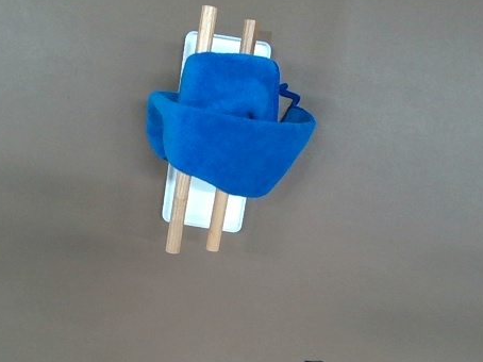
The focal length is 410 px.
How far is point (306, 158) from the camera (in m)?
0.53
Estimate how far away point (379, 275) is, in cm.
55.3
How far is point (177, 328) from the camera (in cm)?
58.3
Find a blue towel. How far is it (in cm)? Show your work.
Location: (217, 130)
Opposite edges: (189, 174), (271, 60)
Size in pixels = sqrt((271 - 189)**2 + (174 - 60)**2) = 140 px
Physical size ~ 13.5 cm
Depth = focal length * physical size / size in pixels = 410 * 13.5 / 140 = 39.5 cm
